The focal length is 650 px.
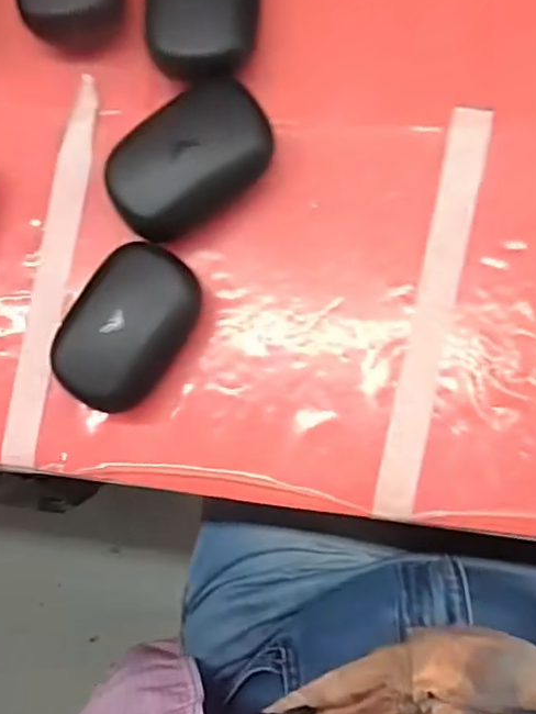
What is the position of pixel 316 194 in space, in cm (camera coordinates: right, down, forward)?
(2.5, -8.2, 35.6)

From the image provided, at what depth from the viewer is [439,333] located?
1.109 ft

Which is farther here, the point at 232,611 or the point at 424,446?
the point at 232,611

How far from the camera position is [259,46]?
36.4 centimetres

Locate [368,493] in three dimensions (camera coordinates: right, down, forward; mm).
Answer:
(52, 71, 333)

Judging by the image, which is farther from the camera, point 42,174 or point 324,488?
point 42,174

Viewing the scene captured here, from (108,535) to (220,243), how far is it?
890 millimetres

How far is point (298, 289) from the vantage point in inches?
13.78

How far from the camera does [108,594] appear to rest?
111.7 cm

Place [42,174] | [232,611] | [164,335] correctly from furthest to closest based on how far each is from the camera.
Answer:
[232,611] > [42,174] > [164,335]

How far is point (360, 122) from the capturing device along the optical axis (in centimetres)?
35.8

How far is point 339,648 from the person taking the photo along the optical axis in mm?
368

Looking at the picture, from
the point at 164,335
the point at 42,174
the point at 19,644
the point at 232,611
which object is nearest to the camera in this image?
the point at 164,335

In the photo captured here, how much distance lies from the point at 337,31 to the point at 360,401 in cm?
19.0

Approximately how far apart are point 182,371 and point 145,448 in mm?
47

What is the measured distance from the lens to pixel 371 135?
357 millimetres

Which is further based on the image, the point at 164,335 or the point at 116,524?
the point at 116,524

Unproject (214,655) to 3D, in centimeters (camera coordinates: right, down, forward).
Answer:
(-3.7, 21.0, 43.4)

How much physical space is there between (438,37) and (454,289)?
12.7cm

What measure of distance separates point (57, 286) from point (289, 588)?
0.24 meters

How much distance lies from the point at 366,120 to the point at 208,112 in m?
0.08

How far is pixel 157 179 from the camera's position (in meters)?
0.33

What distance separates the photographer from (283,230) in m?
0.35
